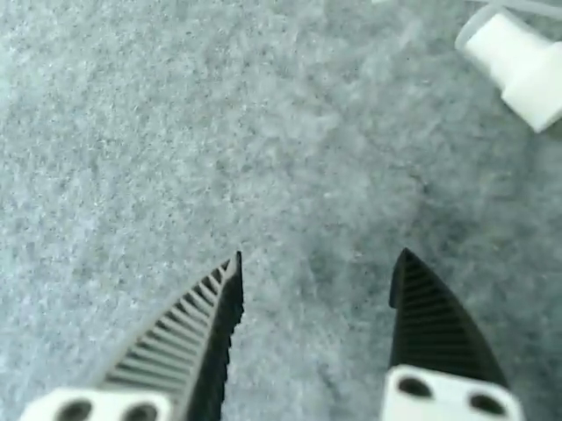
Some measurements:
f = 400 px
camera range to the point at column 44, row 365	178 mm
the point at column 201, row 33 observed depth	182 mm
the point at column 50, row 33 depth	215 mm
